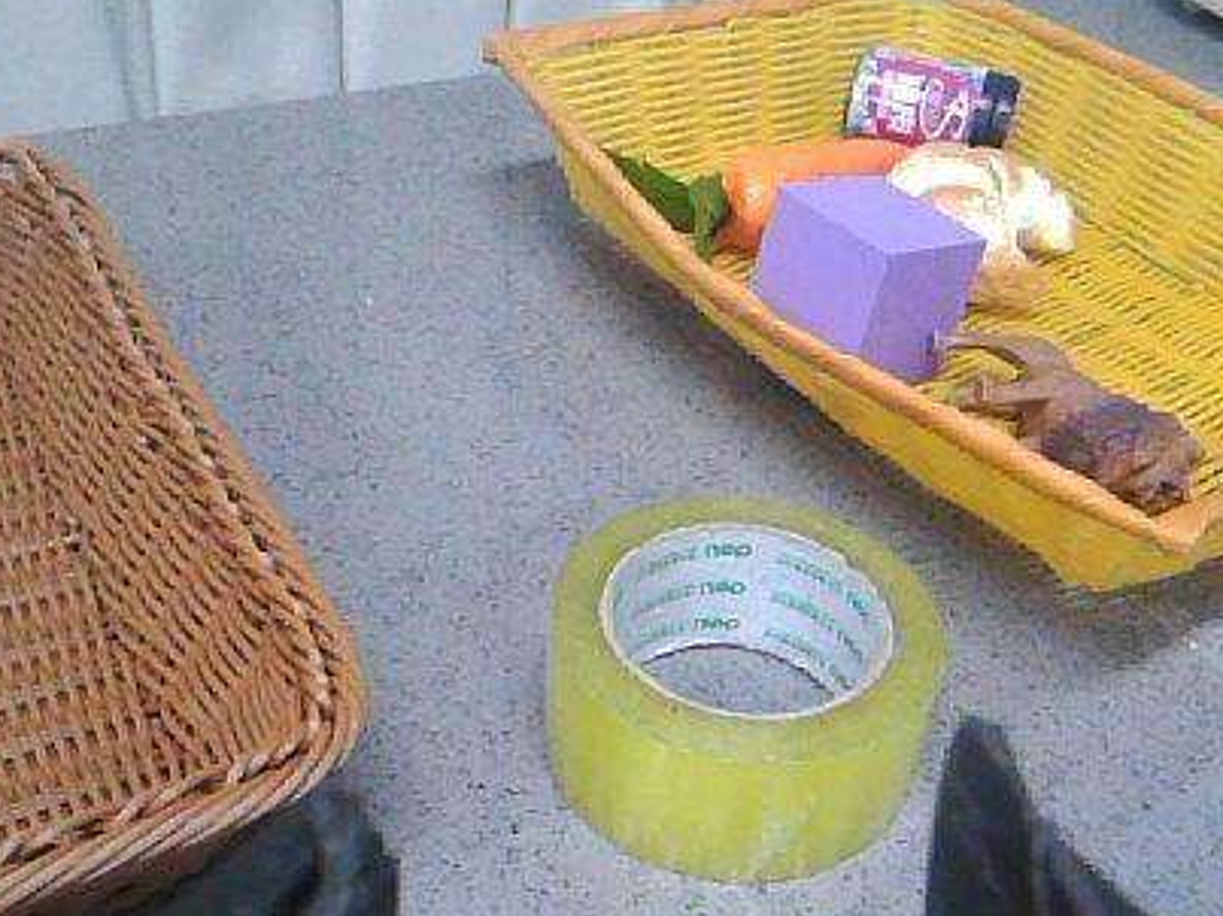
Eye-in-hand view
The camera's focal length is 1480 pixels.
[request] From what you can see, is the tape too wide to fit between fingers opened to 0.2 m? True or false?
[reply] false
[request] State which way the small jar must move sideways for it to be horizontally centred in the photo.
[reply] left
[request] I'm trying to figure out the layout here. Is the tape on the left or the right of the brown wicker basket at pixel (31, 638) in the photo?
[reply] right
[request] To be at the small jar, must the brown wicker basket at pixel (31, 638) go farther from the camera or closer to it?
[reply] farther
[request] Okay, so there's the small jar. Is the tape farther from the camera than that, or closer?
[reply] closer
[request] To bring the small jar over to the tape, does the robot need to move it down or up in the image?
[reply] down
[request] Image-space vertical direction of the tape relative to the brown wicker basket at pixel (31, 638): up or down?
[reply] down
